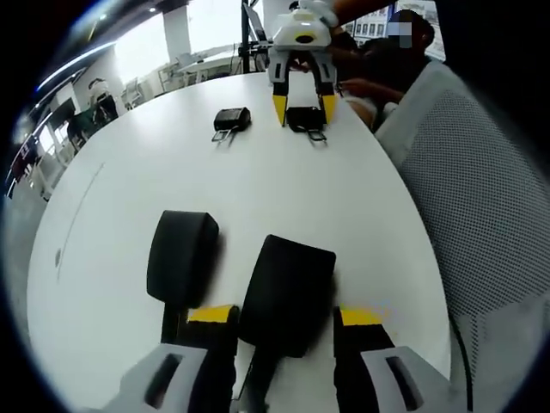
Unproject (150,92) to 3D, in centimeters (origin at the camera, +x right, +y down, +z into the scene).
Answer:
(-299.2, -286.7, 252.4)

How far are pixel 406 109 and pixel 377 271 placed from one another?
0.236m

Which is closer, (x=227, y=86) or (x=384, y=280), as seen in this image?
(x=384, y=280)

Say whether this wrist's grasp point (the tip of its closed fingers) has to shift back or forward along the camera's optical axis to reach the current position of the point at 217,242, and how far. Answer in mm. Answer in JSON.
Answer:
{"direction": "forward", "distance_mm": 38}

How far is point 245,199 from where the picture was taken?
17.7 centimetres

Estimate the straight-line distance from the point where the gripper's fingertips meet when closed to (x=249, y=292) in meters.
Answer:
0.030

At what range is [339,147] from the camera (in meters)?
0.221

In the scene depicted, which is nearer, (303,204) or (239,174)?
(303,204)

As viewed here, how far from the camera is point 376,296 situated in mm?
125

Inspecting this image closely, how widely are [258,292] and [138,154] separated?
0.335 m

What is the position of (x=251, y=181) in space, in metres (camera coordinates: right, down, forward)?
(-0.034, -0.041, 0.190)

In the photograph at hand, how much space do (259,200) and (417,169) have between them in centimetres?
21.3

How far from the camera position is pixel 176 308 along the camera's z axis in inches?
4.33

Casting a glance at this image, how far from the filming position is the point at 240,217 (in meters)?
0.166

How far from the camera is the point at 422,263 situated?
135mm

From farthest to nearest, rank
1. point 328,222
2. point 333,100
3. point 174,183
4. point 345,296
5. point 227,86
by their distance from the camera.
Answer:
1. point 227,86
2. point 333,100
3. point 174,183
4. point 328,222
5. point 345,296

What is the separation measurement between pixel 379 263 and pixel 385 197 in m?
0.078

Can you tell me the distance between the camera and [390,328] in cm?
10.9

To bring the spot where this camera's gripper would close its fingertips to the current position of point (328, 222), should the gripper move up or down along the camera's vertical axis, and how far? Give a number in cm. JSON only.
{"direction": "up", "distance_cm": 5.6}

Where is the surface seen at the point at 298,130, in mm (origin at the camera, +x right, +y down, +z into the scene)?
(22, -127, 238)

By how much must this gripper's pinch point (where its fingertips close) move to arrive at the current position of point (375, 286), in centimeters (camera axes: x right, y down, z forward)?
(7.3, -0.4, 1.4)

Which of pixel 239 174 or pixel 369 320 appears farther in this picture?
pixel 239 174

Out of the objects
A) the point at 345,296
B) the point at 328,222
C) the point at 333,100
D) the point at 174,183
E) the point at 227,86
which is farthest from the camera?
the point at 227,86

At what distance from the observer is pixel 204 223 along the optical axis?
0.430 ft

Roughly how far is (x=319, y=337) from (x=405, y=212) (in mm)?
151

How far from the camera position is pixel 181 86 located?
8.641ft

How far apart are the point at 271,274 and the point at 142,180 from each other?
239 millimetres
